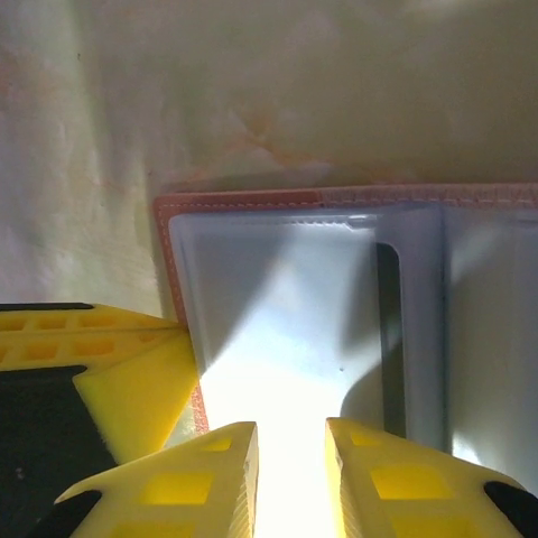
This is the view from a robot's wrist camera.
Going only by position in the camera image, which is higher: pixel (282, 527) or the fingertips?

the fingertips

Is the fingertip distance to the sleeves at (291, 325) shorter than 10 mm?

nope

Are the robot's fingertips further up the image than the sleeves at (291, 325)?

nope

